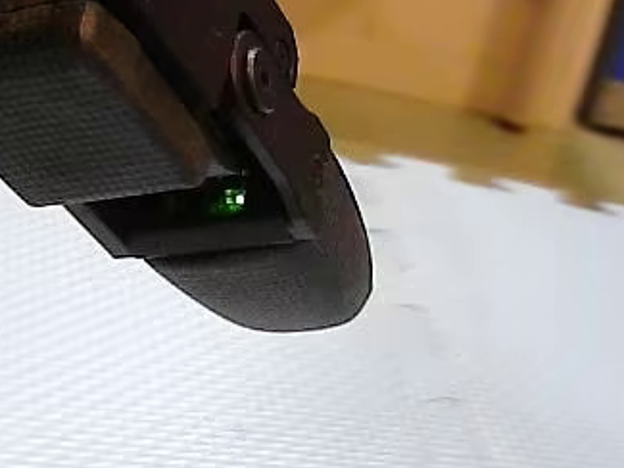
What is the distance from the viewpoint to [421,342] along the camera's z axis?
1.336ft

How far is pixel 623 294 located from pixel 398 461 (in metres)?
0.174

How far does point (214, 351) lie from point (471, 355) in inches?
3.41

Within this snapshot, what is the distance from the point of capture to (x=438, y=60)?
7.170 feet

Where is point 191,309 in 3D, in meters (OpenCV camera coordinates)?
(-0.036, 0.023, 0.390)

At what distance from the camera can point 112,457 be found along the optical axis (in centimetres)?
31.5

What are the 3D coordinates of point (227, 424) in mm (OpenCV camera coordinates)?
(-22, 50, 341)

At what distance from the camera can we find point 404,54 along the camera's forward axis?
85.48 inches

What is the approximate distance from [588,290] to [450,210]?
0.219 ft

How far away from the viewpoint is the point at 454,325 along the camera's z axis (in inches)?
16.67

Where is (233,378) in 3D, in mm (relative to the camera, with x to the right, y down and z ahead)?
(-22, 40, 361)

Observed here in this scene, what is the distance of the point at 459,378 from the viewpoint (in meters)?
0.393

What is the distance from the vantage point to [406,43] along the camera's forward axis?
2157 millimetres

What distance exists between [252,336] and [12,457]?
0.324 feet

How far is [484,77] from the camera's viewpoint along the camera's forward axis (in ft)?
7.243

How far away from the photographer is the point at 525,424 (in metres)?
0.379
